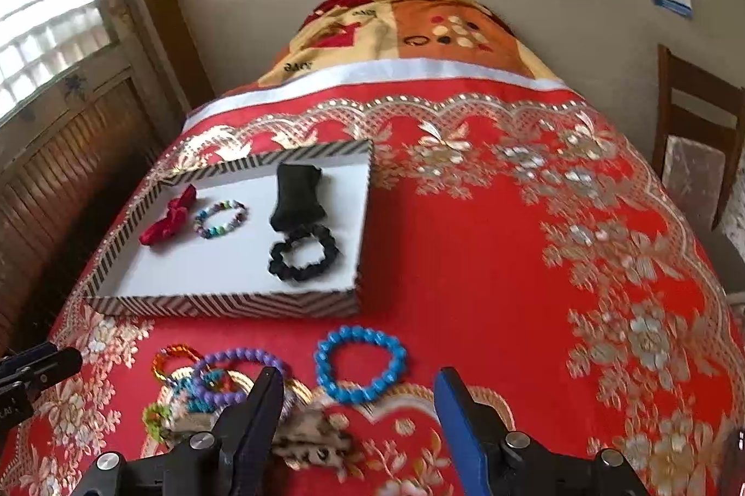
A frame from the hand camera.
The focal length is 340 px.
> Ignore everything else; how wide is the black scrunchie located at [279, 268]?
About 65 mm.
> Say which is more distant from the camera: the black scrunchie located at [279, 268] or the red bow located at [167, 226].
The red bow.
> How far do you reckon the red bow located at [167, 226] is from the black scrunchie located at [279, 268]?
About 196 mm.
